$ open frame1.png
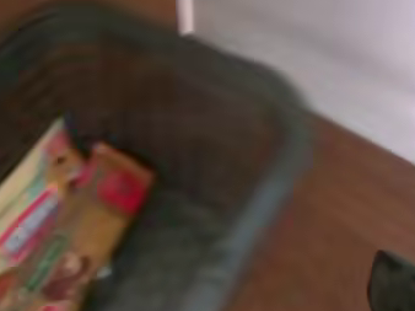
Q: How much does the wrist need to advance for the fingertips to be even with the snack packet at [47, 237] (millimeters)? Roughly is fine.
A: 289
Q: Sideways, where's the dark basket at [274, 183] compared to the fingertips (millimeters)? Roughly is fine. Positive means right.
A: 69
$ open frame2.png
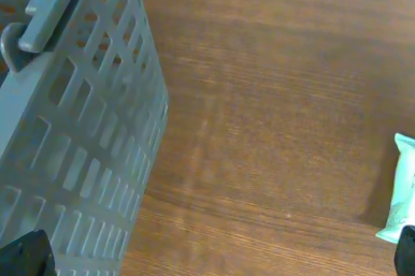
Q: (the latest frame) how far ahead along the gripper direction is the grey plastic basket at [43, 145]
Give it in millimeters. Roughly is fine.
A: 87
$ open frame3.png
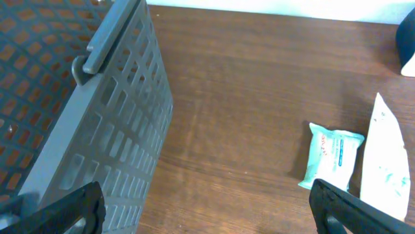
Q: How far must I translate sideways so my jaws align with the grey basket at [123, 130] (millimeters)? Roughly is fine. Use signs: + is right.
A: -93
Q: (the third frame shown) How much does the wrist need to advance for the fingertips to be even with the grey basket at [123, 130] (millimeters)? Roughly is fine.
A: 131
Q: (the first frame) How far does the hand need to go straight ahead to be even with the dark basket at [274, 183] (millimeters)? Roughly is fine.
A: 166
